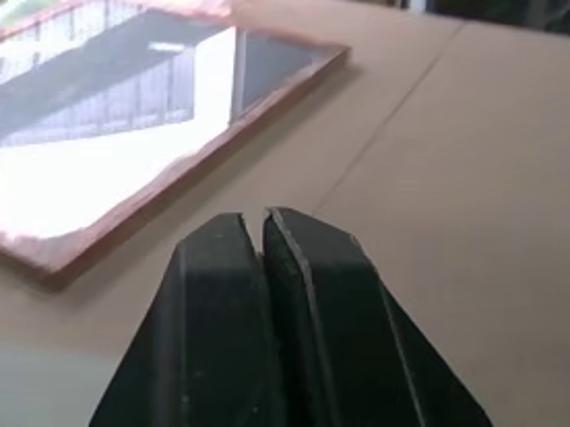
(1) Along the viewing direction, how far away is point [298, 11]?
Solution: 77.7 centimeters
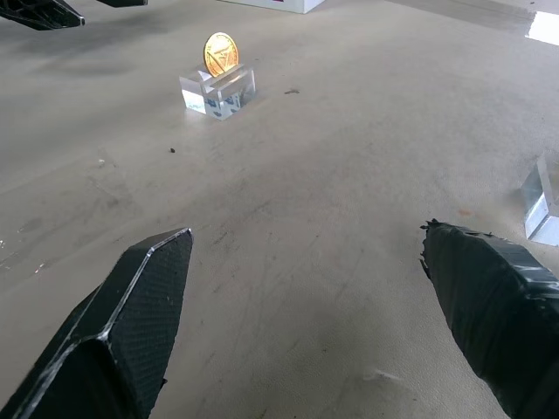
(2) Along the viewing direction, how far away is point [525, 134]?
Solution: 16.9 centimeters
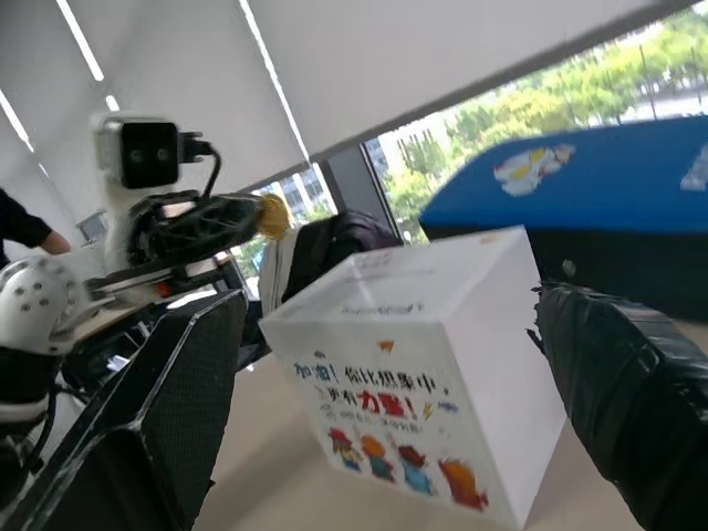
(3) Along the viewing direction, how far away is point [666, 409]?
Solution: 6.1 centimeters
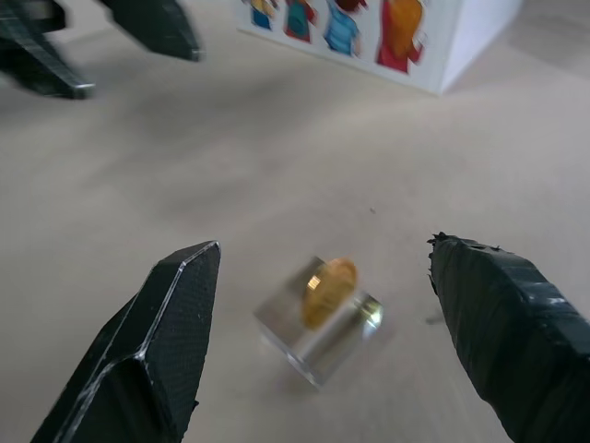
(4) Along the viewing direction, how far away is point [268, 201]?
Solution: 15.7 centimeters
